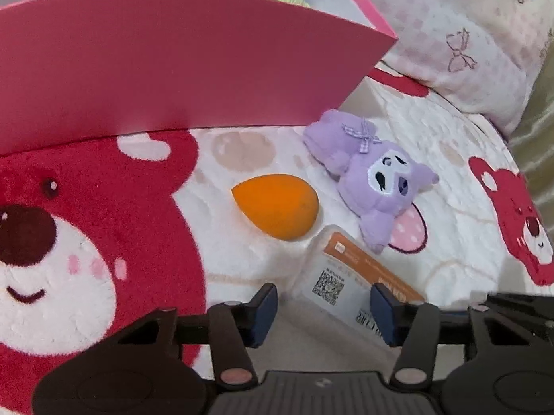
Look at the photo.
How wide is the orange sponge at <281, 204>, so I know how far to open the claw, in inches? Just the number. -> 1.8
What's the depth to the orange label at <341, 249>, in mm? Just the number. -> 173
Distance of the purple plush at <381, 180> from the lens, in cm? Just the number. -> 21.4
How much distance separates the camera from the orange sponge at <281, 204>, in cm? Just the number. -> 17.1
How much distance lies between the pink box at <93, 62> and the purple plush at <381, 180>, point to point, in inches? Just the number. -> 7.9
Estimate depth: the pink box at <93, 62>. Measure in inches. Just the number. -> 3.9
